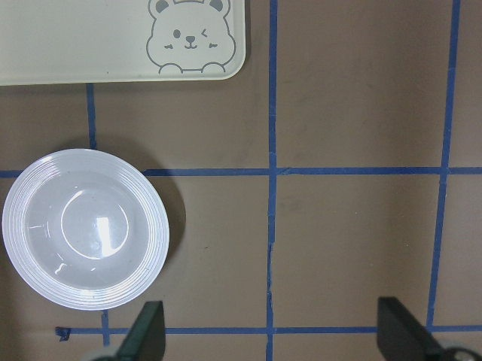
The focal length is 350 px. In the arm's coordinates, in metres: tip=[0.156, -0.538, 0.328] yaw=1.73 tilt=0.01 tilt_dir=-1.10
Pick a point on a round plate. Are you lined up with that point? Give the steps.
Round plate: pixel (86, 226)
Spot straight below the gripper: (254, 199)
Gap right in the picture ≈ -0.237 m
Gap up in the picture ≈ -0.034 m
Picture right, in the arm's axes = (cos(yaw), sin(yaw)) = (cos(1.73), sin(1.73)) = (-0.159, 0.987)
Picture up, in the arm's axes = (-sin(yaw), cos(yaw)) = (-0.987, -0.159)
Move = gap right × picture right + gap up × picture up = -0.237 × (-0.159, 0.987) + (-0.034) × (-0.987, -0.159) = (0.071, -0.229) m
Goal = tip + move = (0.156, -0.538) + (0.071, -0.229) = (0.227, -0.767) m
Length of the move = √(0.071² + (-0.229)²) = 0.240 m
Lined up (within 0.02 m)? 0.240 ≥ 0.02, so no
